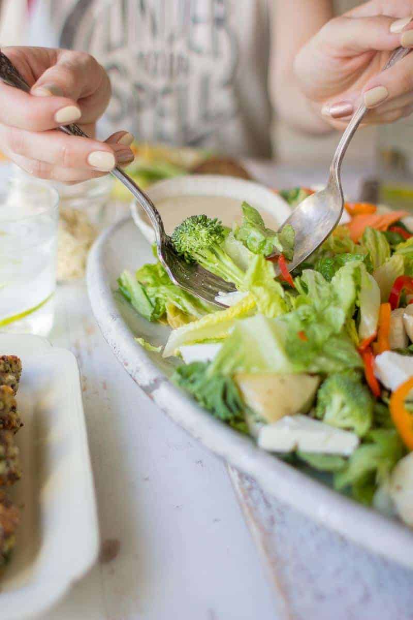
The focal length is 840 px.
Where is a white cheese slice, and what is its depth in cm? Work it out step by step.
Position in the image: (306, 436)
Endpoints: (260, 433), (358, 441)
Size in the image = sqrt((358 - 260)^2 + (441 - 433)^2) = 98 px
Real size: about 4.9 cm
Distance = focal length * real size / size in the image = 840 * 4.9 / 98 = 42.0 cm
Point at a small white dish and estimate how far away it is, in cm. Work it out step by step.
Position in the image: (211, 190)
Endpoints: (130, 204), (280, 196)
Size in the image = sqrt((280 - 130)^2 + (204 - 196)^2) = 150 px
Real size: about 12.1 cm
Distance = focal length * real size / size in the image = 840 * 12.1 / 150 = 67.8 cm
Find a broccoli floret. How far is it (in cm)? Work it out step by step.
Position in the image: (213, 393)
Endpoints: (181, 365), (247, 427)
Size in the image = sqrt((247 - 181)^2 + (427 - 365)^2) = 91 px
Real size: about 4.7 cm
Distance = focal length * real size / size in the image = 840 * 4.7 / 91 = 43.4 cm
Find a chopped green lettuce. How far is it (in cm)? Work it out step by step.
Position in the image: (210, 325)
Endpoints: (163, 350), (254, 303)
Size in the image = sqrt((254 - 163)^2 + (350 - 303)^2) = 102 px
Real size: about 6.0 cm
Distance = focal length * real size / size in the image = 840 * 6.0 / 102 = 49.4 cm
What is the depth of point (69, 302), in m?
0.641
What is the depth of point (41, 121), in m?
0.473
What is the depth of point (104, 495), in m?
0.461
